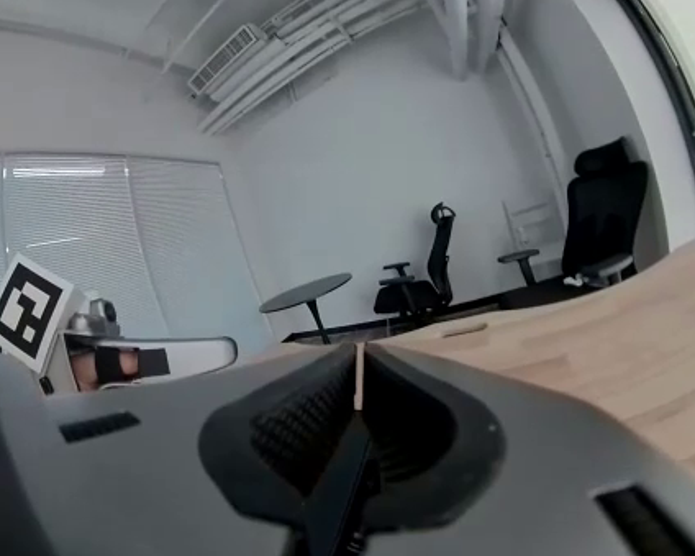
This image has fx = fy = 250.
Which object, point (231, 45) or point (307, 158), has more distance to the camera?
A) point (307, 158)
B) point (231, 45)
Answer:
A
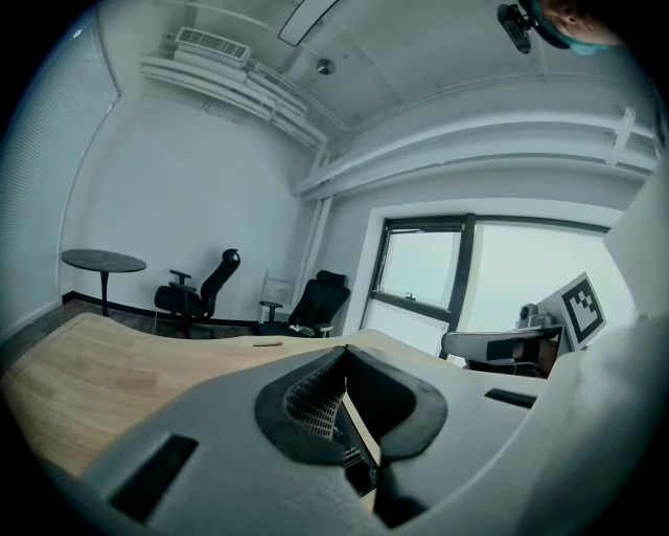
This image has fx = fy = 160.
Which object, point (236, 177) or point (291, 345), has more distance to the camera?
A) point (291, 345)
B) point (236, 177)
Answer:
B
